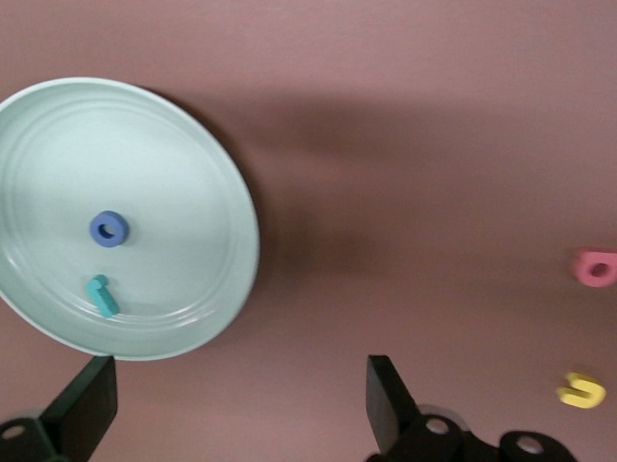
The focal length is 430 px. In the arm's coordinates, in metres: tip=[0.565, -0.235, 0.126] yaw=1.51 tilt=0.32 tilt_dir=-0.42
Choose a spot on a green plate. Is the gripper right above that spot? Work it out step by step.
Green plate: pixel (195, 146)
Where the gripper would land: (276, 222)
Gap right in the image ≈ -0.049 m
Gap up in the image ≈ 0.054 m
Image right, in the arm's axes = (cos(yaw), sin(yaw)) = (cos(1.51), sin(1.51)) = (0.061, 0.998)
Image up, in the arm's axes = (-sin(yaw), cos(yaw)) = (-0.998, 0.061)
Move = gap right × image right + gap up × image up = -0.049 × (0.061, 0.998) + 0.054 × (-0.998, 0.061) = (-0.057, -0.046) m
Target = tip + move = (0.565, -0.235) + (-0.057, -0.046) = (0.508, -0.281) m
Length of the move = √((-0.057)² + (-0.046)²) = 0.073 m
Lined up (within 0.02 m)? 0.073 ≥ 0.02, so no
